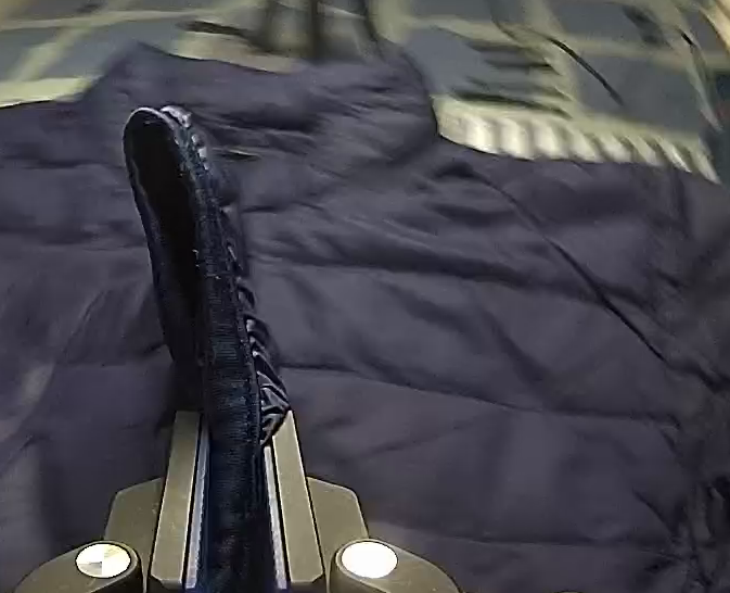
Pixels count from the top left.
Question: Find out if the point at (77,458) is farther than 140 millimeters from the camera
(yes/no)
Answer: Yes.

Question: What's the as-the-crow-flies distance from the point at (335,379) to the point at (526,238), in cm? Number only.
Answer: 10.4

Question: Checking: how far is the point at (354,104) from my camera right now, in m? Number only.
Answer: 0.331

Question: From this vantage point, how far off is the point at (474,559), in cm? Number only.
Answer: 18.3

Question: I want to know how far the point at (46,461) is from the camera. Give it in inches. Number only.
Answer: 7.9

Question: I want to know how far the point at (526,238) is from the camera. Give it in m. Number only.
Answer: 0.273

